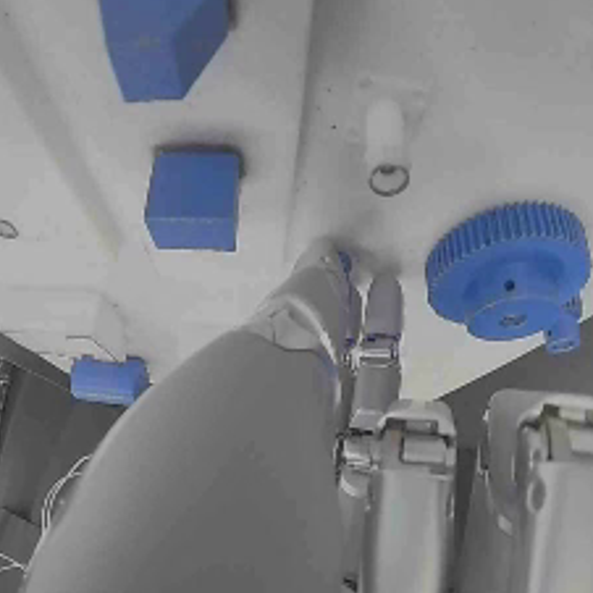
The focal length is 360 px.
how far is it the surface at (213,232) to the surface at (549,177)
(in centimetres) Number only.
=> 9.8
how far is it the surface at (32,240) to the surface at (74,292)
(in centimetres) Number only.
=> 6.0
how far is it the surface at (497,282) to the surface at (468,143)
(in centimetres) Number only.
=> 4.2
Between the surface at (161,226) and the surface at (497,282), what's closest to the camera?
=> surface at (161,226)
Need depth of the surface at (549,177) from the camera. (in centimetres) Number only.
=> 9.4
